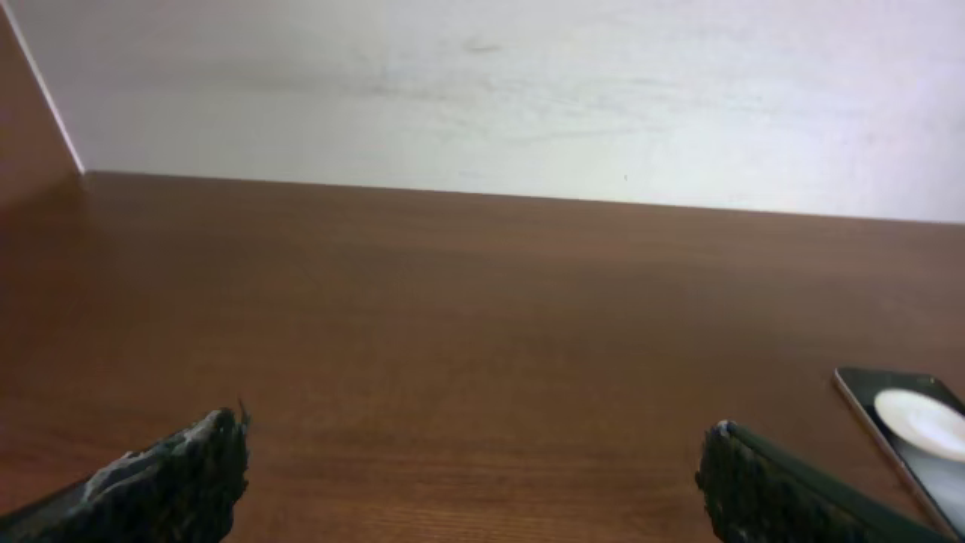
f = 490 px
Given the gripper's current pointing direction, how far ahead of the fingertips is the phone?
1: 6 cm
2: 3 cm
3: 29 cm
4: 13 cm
4

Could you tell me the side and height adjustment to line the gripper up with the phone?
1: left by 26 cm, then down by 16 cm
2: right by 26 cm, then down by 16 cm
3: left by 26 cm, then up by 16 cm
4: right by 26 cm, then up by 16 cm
2

